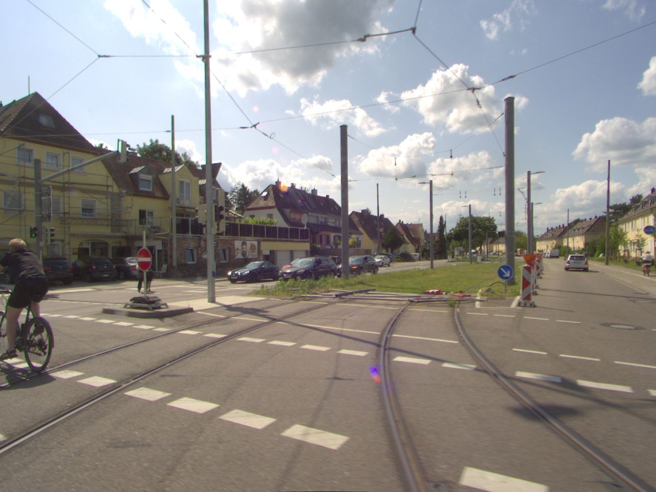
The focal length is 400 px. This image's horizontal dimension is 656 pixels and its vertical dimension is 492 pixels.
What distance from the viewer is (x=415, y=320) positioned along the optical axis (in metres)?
9.68

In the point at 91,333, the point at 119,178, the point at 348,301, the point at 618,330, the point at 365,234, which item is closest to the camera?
the point at 91,333

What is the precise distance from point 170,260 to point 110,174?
8.45m

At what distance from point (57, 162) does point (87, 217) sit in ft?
14.0

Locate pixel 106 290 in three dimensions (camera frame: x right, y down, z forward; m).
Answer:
(-11.05, 2.11, 19.91)

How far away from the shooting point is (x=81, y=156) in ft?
95.2

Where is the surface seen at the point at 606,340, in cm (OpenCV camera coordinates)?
(520, 171, 756)

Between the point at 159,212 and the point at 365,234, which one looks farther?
the point at 365,234

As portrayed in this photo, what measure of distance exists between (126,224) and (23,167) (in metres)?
7.25

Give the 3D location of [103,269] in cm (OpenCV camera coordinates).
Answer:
(-1377, 137, 2453)

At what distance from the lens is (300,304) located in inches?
508

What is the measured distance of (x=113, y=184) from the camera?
101ft

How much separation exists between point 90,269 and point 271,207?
30571 millimetres

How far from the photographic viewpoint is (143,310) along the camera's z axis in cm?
1000

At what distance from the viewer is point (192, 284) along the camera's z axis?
22953 mm

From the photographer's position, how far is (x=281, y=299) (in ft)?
46.2

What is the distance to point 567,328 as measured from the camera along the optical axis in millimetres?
8861

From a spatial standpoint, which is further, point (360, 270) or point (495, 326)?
point (360, 270)

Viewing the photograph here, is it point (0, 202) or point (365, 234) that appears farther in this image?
point (365, 234)

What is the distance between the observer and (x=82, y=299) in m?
14.7

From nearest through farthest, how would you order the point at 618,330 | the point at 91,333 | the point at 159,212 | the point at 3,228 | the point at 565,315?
1. the point at 91,333
2. the point at 618,330
3. the point at 565,315
4. the point at 3,228
5. the point at 159,212

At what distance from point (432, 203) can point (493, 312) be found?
101 feet

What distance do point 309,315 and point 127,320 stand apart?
4.37 meters
